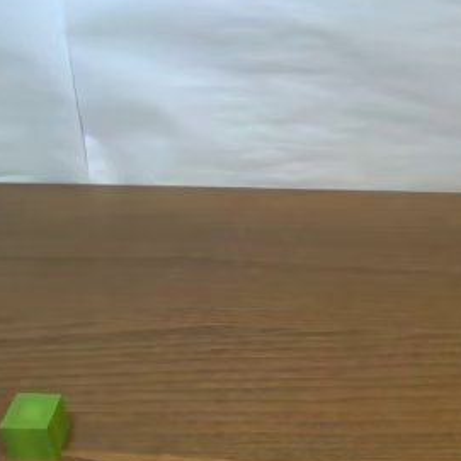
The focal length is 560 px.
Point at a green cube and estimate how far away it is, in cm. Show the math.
Pixel: (34, 426)
Edges: (34, 393), (34, 460)
Span in pixels = 460 − 393 = 67 px
Physical span ≈ 3.6 cm
Distance = focal length × physical span / span in pixels = 560 × 3.6 / 67 = 30.1 cm
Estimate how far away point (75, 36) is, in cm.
56.1
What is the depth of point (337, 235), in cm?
54.3
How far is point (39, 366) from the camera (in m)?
0.380
